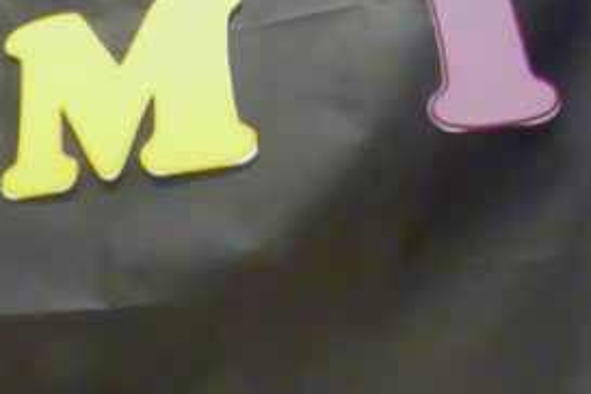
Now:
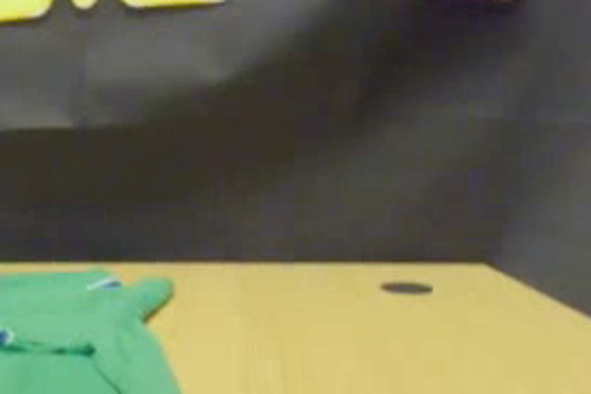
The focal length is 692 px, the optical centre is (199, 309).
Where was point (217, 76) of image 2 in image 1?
[249, 247]
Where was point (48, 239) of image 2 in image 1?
out of view
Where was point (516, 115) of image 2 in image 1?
[566, 251]
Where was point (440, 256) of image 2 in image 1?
out of view
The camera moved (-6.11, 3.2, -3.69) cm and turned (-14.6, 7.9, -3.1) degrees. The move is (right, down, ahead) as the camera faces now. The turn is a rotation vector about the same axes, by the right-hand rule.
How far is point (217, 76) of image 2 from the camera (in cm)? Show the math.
In image 1: (249, 247)
Lens distortion: too large to triangulate
Depth by eye ≈ 79.4 cm
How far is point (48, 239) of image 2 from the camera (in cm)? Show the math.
In image 1: out of view, so can't triangulate
Depth by eye ≈ 89.6 cm
